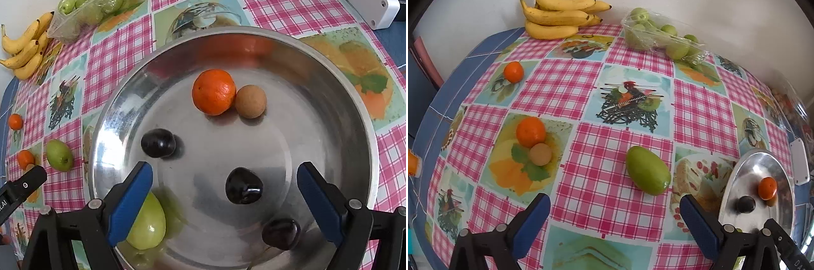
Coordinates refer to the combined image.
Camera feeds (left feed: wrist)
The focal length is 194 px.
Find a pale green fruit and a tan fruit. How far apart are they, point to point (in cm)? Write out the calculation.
Pale green fruit: pixel (147, 225), depth ≈ 11.7 cm
Tan fruit: pixel (251, 102), depth ≈ 14.6 cm
Offset across the image ≈ 11.9 cm
Depth offset = 14.6 − 11.7 = 2.9 cm
Distance = √(offset across the image² + depth offset²) = √(11.9² + 2.9²) = 12.2 cm
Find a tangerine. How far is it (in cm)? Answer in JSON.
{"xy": [213, 91], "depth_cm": 14.4}
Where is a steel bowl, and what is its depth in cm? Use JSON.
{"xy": [303, 115], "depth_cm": 15.1}
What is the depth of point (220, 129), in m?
0.164
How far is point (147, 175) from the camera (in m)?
0.103
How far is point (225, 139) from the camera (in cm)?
16.1
